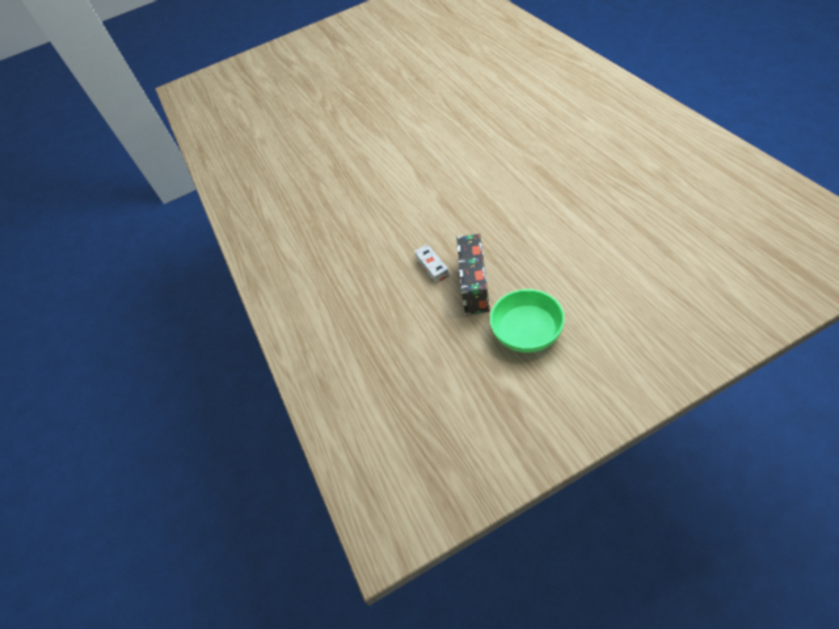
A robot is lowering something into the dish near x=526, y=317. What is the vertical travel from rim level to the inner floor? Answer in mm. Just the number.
29
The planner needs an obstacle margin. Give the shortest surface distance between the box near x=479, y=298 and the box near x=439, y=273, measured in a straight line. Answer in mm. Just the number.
23
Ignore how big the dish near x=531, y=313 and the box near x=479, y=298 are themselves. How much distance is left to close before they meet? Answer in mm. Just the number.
14
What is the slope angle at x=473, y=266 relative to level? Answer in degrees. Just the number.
0
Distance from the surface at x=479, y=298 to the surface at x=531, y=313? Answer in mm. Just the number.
99
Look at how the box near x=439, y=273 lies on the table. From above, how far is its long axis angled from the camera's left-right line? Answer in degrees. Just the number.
61
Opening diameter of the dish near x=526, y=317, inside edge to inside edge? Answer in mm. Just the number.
118
